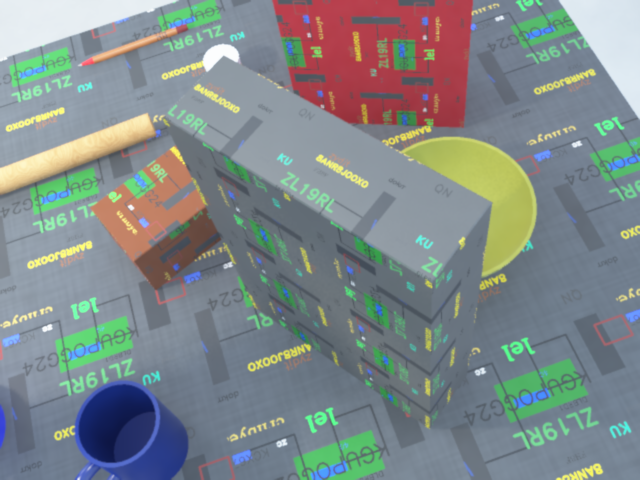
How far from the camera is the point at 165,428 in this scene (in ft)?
1.94

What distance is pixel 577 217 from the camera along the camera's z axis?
707 millimetres

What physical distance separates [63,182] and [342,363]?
35.2 cm

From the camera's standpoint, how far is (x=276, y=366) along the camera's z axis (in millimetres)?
674

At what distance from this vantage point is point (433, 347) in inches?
18.63

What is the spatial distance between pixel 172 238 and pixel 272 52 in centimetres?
26.7

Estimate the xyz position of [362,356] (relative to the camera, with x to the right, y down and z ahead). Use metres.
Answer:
(0.032, 0.088, 0.589)

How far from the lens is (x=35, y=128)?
83.1 centimetres

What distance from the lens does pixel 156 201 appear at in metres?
0.69

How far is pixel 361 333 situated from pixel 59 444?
299mm

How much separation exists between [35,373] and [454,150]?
1.398 ft

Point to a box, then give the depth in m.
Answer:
[338, 234], 0.418 m

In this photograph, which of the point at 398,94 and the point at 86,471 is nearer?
the point at 86,471

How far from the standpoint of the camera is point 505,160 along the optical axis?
0.69 metres

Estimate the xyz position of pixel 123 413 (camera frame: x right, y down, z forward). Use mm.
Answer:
(-162, 143, 646)

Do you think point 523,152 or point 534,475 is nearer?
point 534,475

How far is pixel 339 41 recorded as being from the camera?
680mm

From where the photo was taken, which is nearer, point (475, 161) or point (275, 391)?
point (275, 391)
